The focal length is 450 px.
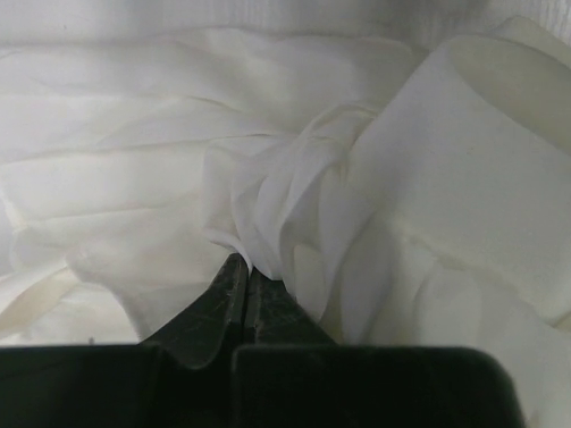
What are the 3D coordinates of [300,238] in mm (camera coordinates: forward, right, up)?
(139, 4, -8)

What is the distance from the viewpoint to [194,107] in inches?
6.24

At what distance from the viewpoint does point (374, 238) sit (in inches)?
5.45

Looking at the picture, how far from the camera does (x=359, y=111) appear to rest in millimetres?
145

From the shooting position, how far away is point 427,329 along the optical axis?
5.35 inches

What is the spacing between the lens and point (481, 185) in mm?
131

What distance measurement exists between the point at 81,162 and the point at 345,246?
0.111 meters

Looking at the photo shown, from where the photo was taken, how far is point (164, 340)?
78 millimetres

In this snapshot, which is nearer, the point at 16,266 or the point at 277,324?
the point at 277,324

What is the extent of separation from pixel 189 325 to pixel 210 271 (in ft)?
0.248

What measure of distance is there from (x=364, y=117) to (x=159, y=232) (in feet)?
0.282

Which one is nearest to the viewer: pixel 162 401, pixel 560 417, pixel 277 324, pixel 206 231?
pixel 162 401

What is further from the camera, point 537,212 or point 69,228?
point 69,228

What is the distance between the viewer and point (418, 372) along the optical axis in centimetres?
3.3

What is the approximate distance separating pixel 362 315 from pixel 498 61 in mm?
84

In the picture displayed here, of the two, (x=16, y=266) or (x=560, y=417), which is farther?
(x=16, y=266)

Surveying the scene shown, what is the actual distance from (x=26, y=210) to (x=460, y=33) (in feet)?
0.592

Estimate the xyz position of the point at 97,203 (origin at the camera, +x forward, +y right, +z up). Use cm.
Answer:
(17.6, -7.6, 0.4)

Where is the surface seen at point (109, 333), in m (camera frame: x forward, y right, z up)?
(0.176, -0.071, -0.048)

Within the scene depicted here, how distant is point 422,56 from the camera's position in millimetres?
141

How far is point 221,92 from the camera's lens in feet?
0.510

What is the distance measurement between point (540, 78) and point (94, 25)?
0.154 meters

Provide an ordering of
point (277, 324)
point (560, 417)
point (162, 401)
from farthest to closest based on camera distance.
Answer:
1. point (560, 417)
2. point (277, 324)
3. point (162, 401)
